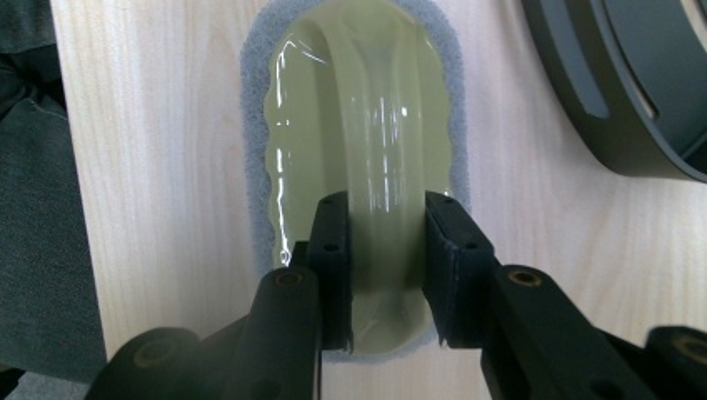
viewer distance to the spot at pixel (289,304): 64 mm
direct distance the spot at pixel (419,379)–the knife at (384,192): not in frame
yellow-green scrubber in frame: yes
